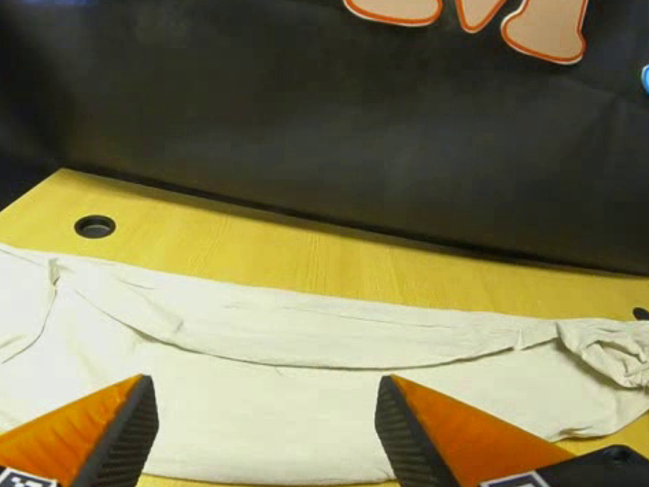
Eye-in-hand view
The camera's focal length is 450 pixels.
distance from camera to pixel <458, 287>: 338 millimetres.
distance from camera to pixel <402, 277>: 332 millimetres.
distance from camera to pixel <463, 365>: 279 millimetres.
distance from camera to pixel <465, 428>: 111 millimetres.
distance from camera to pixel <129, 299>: 257 millimetres.
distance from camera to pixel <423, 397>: 131 millimetres.
